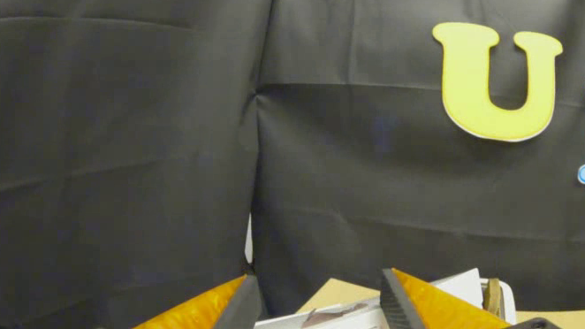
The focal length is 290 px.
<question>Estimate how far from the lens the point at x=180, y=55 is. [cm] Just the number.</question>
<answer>68.4</answer>
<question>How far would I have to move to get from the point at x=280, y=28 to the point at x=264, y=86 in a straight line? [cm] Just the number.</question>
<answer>23.8</answer>
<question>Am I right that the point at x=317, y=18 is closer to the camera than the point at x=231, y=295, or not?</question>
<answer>No.</answer>
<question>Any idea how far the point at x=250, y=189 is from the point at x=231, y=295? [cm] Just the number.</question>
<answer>83.5</answer>
